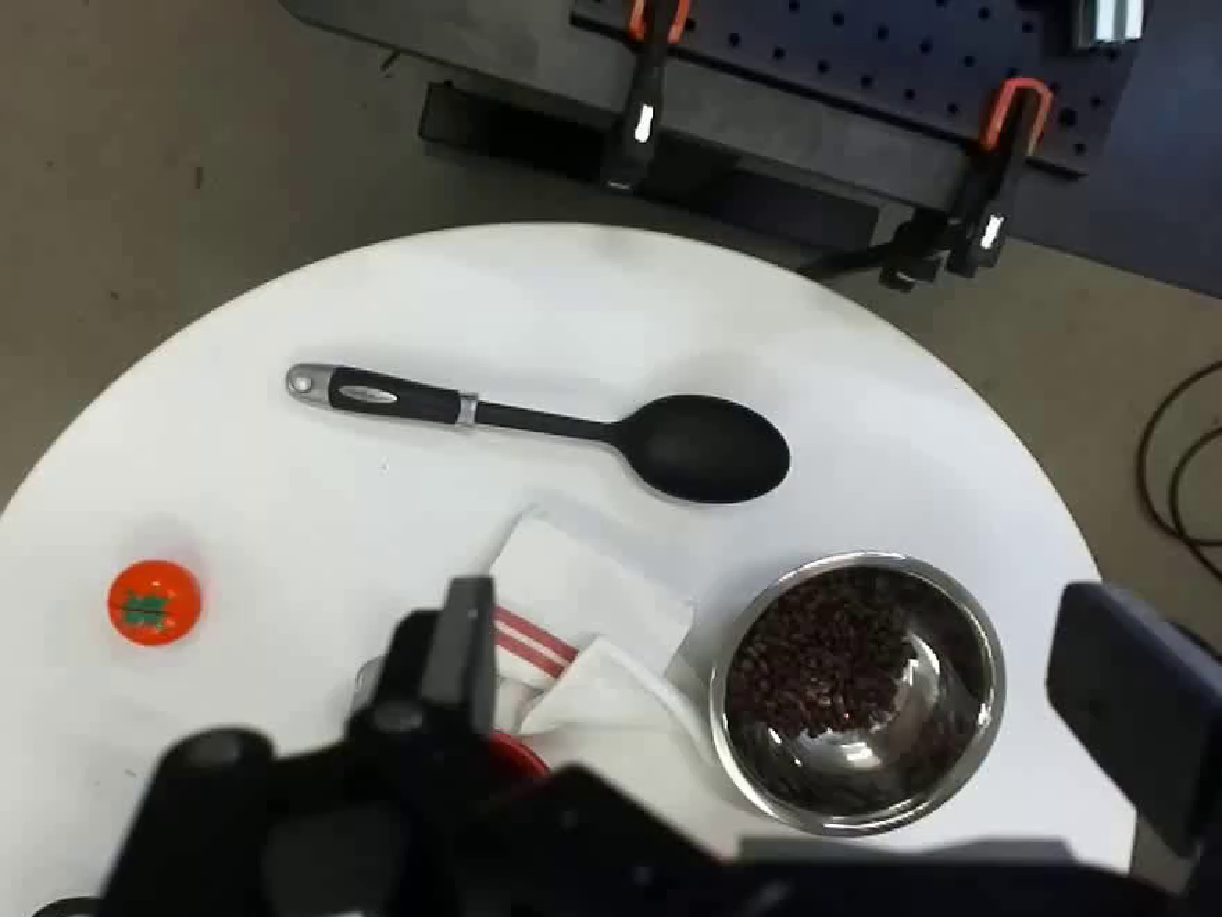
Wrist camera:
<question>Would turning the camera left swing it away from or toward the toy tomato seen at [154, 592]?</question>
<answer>Toward.</answer>
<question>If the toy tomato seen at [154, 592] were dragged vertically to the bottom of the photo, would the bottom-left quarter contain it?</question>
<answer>Yes.</answer>
